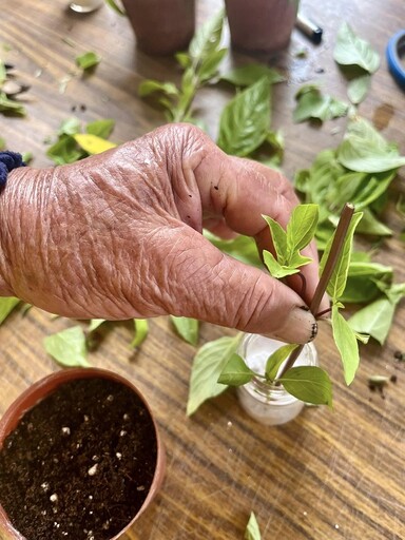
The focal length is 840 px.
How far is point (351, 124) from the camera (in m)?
0.568
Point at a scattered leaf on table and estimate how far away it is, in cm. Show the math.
Position in the image: (246, 120)
Opposite edges: (231, 154), (265, 77)
Apparent size = √((265 - 231)² + (154 - 77)²) = 84 px
Real size ≈ 5.7 cm
Distance = focal length · real size / apparent size = 840 · 5.7 / 84 = 57.0 cm
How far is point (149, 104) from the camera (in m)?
0.614
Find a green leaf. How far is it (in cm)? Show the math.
Position in the image: (341, 262)
Opposite edges: (332, 300), (355, 212)
Apparent size = √((355 - 332)² + (300 - 212)²) = 91 px
Real size ≈ 3.7 cm
Distance = focal length · real size / apparent size = 840 · 3.7 / 91 = 34.2 cm
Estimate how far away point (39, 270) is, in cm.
38.7
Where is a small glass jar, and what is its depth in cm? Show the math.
Position in the image: (264, 391)
Opposite edges: (267, 338), (272, 425)
Apparent size = √((272 - 267)² + (425 - 338)²) = 87 px
Real size ≈ 4.9 cm
Distance = focal length · real size / apparent size = 840 · 4.9 / 87 = 47.3 cm
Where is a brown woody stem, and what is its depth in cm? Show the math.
Position in the image: (326, 273)
Opposite edges: (280, 377), (351, 206)
Apparent size = √((351 - 280)² + (377 - 206)²) = 185 px
Real size ≈ 7.2 cm
Distance = focal length · real size / apparent size = 840 · 7.2 / 185 = 32.7 cm
